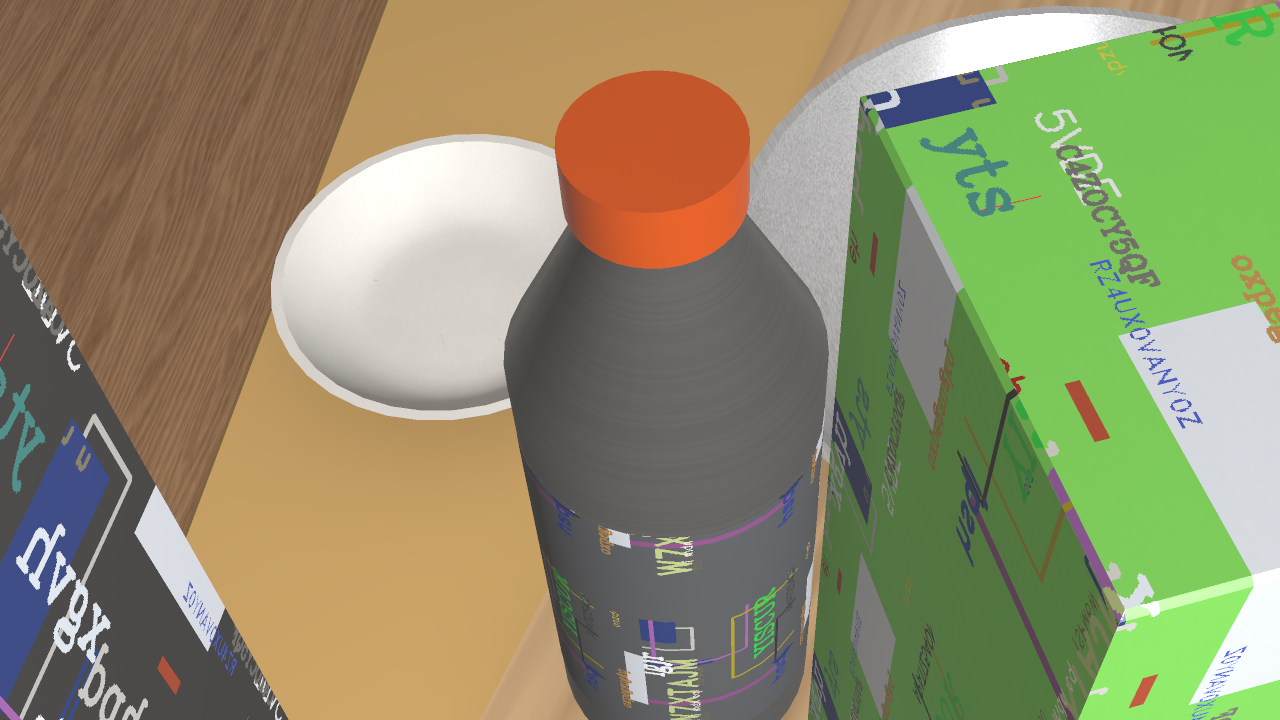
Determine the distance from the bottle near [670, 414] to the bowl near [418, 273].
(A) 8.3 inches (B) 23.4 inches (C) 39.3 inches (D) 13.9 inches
A

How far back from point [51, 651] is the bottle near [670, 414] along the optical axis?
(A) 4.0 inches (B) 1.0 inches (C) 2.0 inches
A

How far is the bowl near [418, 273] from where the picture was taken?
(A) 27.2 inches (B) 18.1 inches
B

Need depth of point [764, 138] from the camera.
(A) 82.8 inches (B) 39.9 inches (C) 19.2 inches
C

